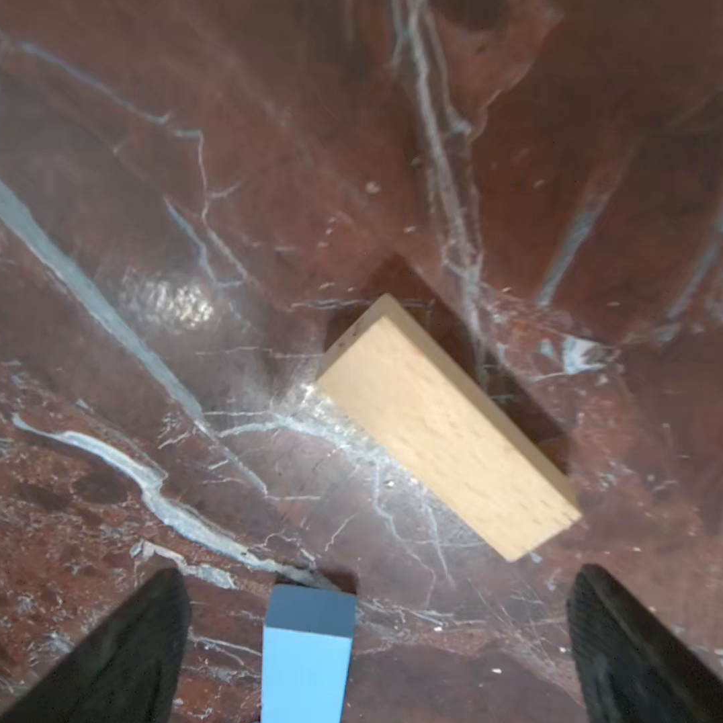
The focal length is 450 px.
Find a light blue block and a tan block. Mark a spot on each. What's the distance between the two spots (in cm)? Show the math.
Light blue block: at (308, 660), depth ≈ 14.9 cm
Tan block: at (449, 425), depth ≈ 11.2 cm
Difference in the image plane ≈ 8.9 cm
Depth difference = 14.9 − 11.2 = 3.7 cm
Distance = √(difference in the image plane² + depth difference²) = √(8.9² + 3.7²) = 9.6 cm
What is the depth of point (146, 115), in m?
0.100
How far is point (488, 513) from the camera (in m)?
0.121
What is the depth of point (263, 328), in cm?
11.9
